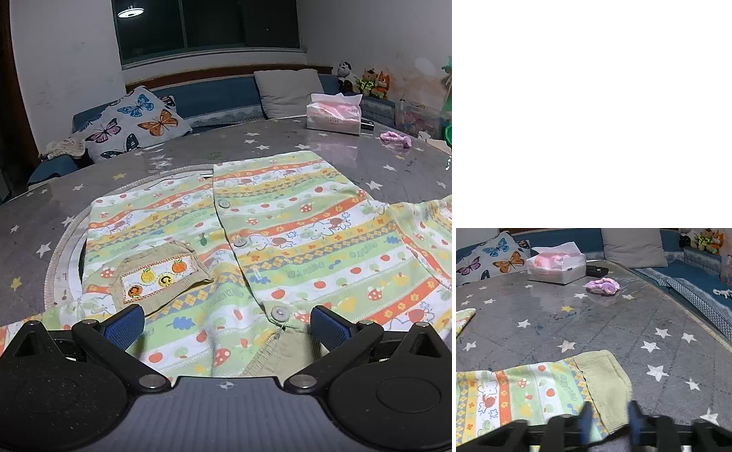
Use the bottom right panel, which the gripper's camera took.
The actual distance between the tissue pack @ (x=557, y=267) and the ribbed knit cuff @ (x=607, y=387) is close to 33 cm.
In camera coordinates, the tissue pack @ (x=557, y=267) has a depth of 43 cm.
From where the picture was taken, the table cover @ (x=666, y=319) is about 31 cm away.
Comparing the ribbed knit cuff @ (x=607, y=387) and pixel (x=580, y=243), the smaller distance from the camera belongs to the ribbed knit cuff @ (x=607, y=387).
